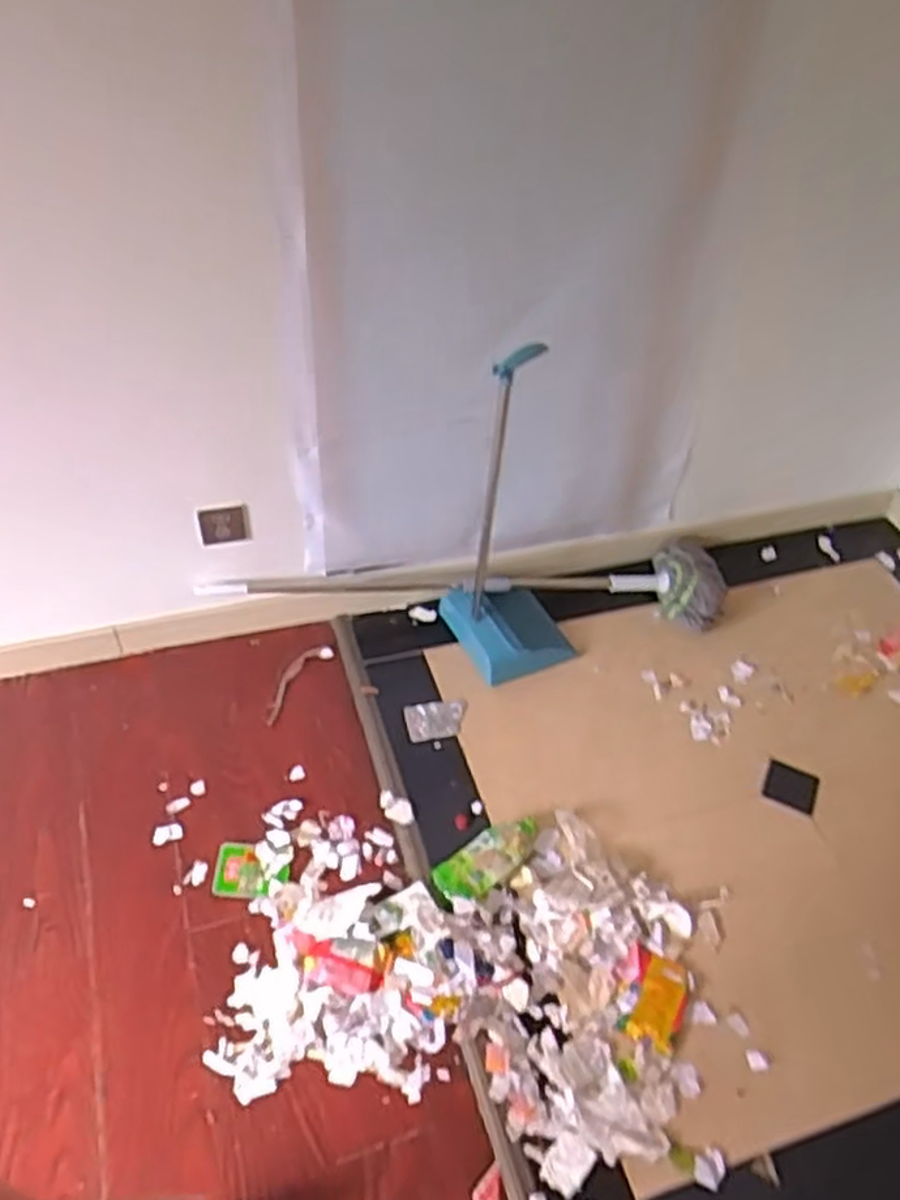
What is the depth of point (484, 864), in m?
1.491
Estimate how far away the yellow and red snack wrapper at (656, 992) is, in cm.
136.5
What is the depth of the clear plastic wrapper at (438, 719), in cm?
172.1
